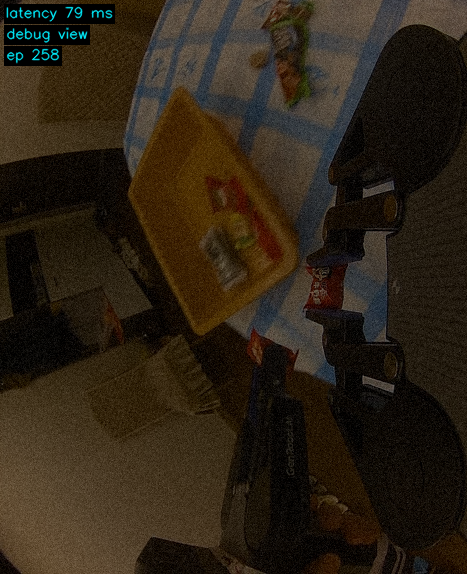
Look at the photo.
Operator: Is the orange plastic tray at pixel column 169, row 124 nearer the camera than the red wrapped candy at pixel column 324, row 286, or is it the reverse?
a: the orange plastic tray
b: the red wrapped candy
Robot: b: the red wrapped candy
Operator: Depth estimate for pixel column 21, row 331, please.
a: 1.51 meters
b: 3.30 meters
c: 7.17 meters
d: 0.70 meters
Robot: a: 1.51 meters
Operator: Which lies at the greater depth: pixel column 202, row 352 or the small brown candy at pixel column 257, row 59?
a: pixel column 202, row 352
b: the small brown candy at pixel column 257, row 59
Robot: a: pixel column 202, row 352
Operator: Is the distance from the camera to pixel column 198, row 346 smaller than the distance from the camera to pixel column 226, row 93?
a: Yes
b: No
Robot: b: No
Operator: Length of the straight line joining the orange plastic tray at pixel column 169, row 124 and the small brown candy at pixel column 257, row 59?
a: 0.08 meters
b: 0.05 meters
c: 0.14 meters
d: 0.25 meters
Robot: c: 0.14 meters
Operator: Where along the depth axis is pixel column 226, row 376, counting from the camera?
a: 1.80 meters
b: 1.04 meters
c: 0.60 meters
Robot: a: 1.80 meters
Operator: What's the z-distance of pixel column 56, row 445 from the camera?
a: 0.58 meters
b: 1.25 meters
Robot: b: 1.25 meters
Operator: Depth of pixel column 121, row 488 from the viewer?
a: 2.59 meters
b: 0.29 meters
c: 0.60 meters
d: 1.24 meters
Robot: d: 1.24 meters
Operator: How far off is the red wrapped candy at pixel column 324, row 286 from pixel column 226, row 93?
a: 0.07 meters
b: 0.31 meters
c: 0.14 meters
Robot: b: 0.31 meters
